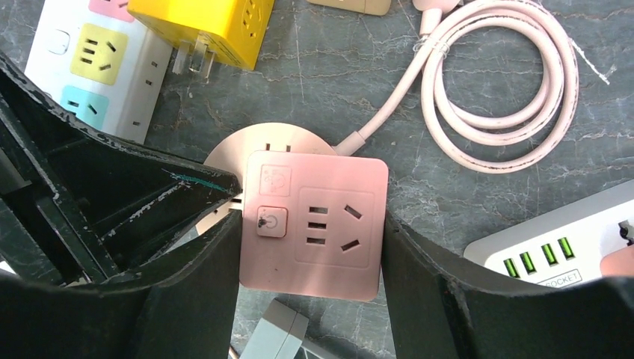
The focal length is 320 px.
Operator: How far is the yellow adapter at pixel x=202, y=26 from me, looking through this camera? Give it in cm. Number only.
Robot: 16.9
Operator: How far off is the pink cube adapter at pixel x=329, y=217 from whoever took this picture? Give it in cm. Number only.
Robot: 13.1
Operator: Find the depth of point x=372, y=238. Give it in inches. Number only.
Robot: 5.1
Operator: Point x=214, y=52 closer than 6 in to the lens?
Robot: Nope.
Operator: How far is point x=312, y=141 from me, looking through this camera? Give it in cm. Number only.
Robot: 19.2
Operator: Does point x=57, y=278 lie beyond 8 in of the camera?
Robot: Nope.
